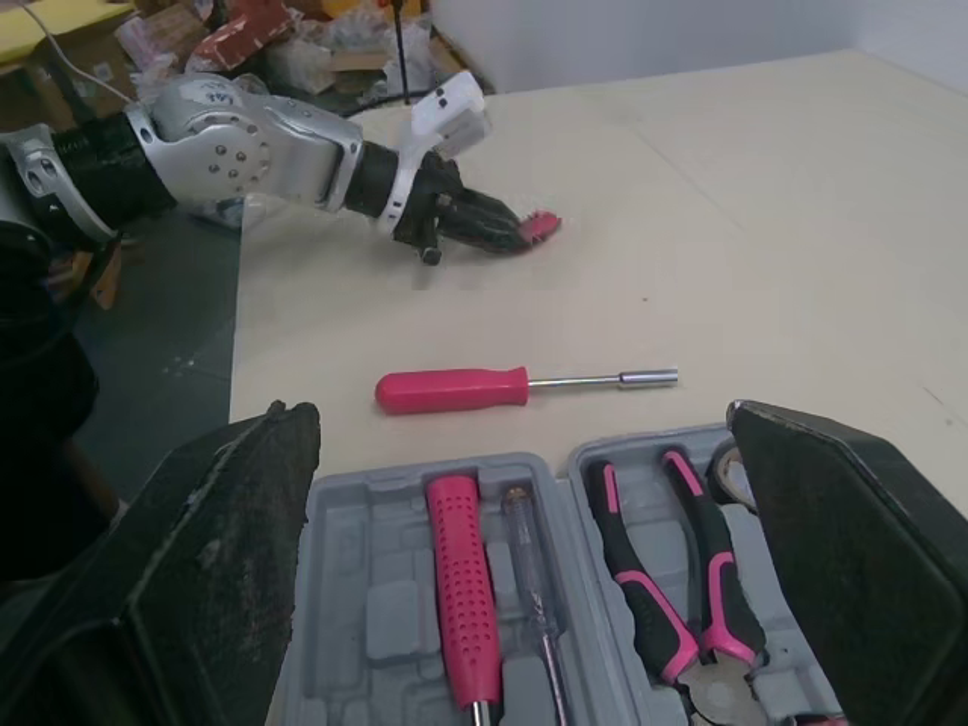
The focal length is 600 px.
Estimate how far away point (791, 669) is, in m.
0.220
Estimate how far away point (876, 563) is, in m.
0.065
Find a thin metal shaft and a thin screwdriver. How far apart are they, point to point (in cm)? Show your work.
Thin metal shaft: pixel (632, 378), depth: about 33.8 cm
Thin screwdriver: pixel (462, 389), depth: about 32.7 cm
Gap across the image: about 9.7 cm
Depth gap = 33.8 - 32.7 = 1.1 cm
Total distance = sqrt(gap across the image^2 + depth gap^2) = sqrt(9.7^2 + 1.1^2) = 9.8 cm
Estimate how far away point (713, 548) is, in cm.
24.8
